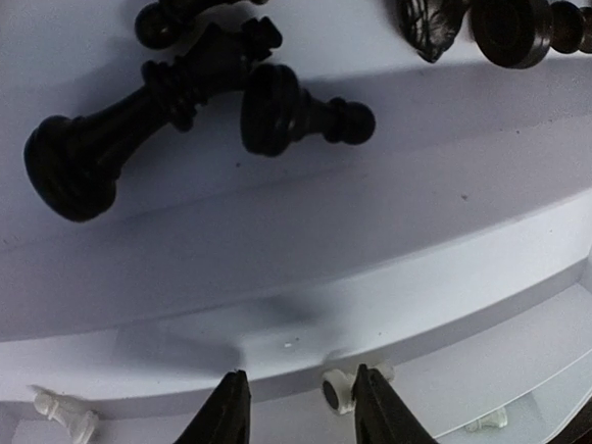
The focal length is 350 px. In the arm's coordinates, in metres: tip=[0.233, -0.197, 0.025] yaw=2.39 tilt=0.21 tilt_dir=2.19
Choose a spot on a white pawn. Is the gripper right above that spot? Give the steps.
White pawn: at (59, 408)
Spot straight below the gripper: (296, 363)
Gap right in the picture: about -0.090 m
Gap up in the picture: about -0.019 m
Picture right, in the arm's axes = (cos(yaw), sin(yaw)) = (cos(2.39), sin(2.39)) = (-0.731, 0.683)
Picture up, in the arm's axes = (-sin(yaw), cos(yaw)) = (-0.683, -0.731)
Move = gap right * picture right + gap up * picture up = -0.090 * (-0.731, 0.683) + (-0.019) * (-0.683, -0.731) = (0.079, -0.048) m
Target = tip + move = (0.233, -0.197) + (0.079, -0.048) = (0.312, -0.245) m
Distance to move = sqrt(0.079^2 + (-0.048)^2) = 0.092 m
Lined up (within 0.02 m)? 0.092 >= 0.02, so no
